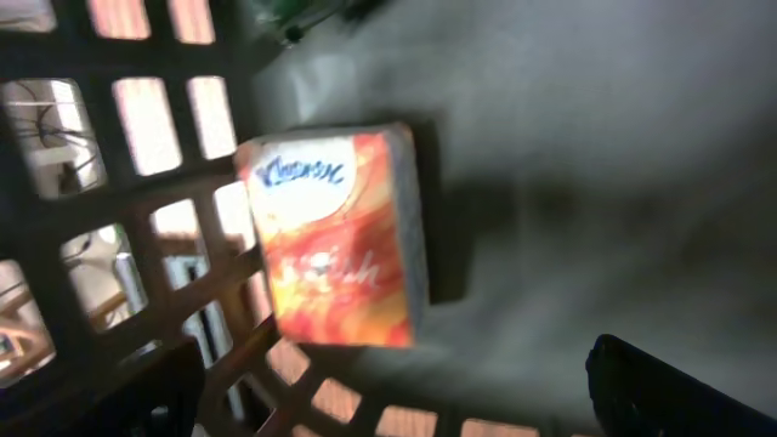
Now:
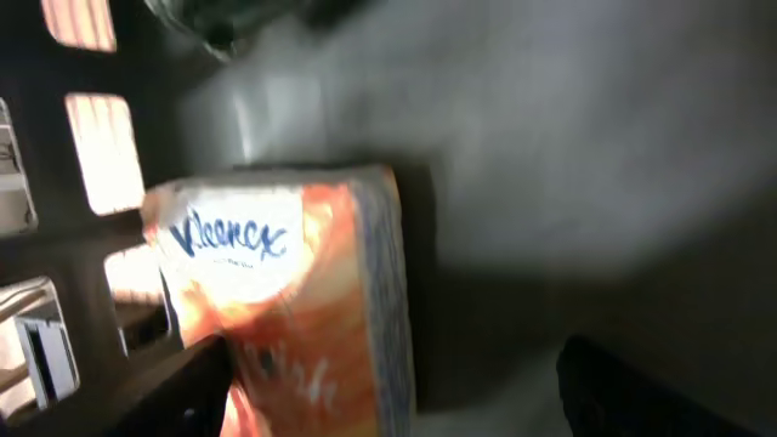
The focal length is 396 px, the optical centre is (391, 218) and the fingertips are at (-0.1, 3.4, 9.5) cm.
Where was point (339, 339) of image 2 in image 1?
[377, 237]
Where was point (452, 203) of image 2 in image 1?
[451, 145]
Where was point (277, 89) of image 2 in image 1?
[323, 67]
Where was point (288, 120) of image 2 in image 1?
[332, 91]
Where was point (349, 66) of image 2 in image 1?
[374, 48]
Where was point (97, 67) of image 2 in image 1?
[205, 56]
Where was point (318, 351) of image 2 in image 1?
[363, 246]
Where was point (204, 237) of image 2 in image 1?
[284, 173]
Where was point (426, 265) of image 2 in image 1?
[432, 192]
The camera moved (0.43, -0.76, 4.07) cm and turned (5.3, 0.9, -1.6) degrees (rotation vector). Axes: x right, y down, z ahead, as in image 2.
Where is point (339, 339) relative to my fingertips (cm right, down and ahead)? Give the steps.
In image 1: (377, 237)
Lens distortion: small
Without the rotation = (377, 237) rotated by (-5.3, -0.9, 1.6) degrees = (370, 274)
Parallax in y = 274 − 339 = -65 px
Pixels from centre = 274 − 218 = 56 px
Depth = (focal length × move down − pixels from centre × move ahead) / parallax = (396 × (-0.76) − 56 × 4.07) / (-65) = (-300.96 − 227.92) / (-65) = -528.88 / (-65) = 8.1 cm
Right of the camera = (x − centre x) × depth / focal length = (339 − 391) × 8.1 / 396 = -1.1 cm
Down from the camera = (y − centre y) × depth / focal length = (339 − 218) × 8.1 / 396 = 2.5 cm
Offset = (right, down, depth) − fingertips = (-1.1, 2.5, 8.1) − (-0.1, 3.4, 9.5) = (-1.0, -0.9, -1.4) cm
Between the fingers? maybe
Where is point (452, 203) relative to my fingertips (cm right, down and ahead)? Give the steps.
In image 1: (451, 145)
Lens distortion: small
Without the rotation = (451, 145) rotated by (-5.3, -0.9, 1.6) degrees = (445, 184)
Parallax in y = 184 − 203 = -19 px
Pixels from centre = 184 − 218 = -34 px
Depth = (focal length × move down − pixels from centre × move ahead) / parallax = (396 × (-0.76) − (-34) × 4.07) / (-19) = (-300.96 − (-138.38)) / (-19) = -162.58 / (-19) = 8.6 cm
Right of the camera = (x − centre x) × depth / focal length = (452 − 391) × 8.6 / 396 = 1.3 cm
Down from the camera = (y − centre y) × depth / focal length = (203 − 218) × 8.6 / 396 = -0.3 cm
Offset = (right, down, depth) − fingertips = (1.3, -0.3, 8.6) − (-0.1, 3.4, 9.5) = (1.4, -3.7, -0.9) cm
Between the fingers? no
